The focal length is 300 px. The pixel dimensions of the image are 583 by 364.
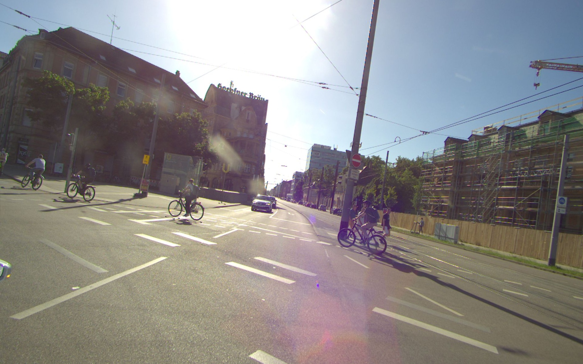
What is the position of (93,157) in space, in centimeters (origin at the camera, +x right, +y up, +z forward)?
(-2838, 445, 4268)

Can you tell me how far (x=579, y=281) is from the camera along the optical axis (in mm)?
13374

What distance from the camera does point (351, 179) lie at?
45.1 feet

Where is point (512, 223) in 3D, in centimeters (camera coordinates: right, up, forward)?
(2137, -310, 2913)

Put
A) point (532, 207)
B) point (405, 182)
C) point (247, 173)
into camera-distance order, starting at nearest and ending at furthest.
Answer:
point (532, 207) → point (405, 182) → point (247, 173)

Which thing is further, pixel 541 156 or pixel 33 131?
pixel 33 131

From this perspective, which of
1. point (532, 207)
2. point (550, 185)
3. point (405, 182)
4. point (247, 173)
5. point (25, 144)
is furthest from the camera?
point (247, 173)

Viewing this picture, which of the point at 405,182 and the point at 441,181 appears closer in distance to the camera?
the point at 441,181

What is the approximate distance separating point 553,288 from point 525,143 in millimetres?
27394

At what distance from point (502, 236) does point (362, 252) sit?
829 inches

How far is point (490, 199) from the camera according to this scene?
116ft

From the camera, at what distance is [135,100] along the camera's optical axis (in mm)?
46351

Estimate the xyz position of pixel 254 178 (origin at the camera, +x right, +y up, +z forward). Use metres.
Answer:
(-6.78, 2.06, 53.40)

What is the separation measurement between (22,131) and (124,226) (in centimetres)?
4102

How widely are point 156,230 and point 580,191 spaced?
33.0 meters

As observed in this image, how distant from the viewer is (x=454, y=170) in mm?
41797

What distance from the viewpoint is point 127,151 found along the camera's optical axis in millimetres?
45890

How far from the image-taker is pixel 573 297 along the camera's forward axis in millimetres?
8978

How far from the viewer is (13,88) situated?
36296mm

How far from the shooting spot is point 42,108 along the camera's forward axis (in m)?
34.4

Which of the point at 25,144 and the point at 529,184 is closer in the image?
the point at 529,184

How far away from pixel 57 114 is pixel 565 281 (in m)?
44.3

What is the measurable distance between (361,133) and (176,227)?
8.91 m
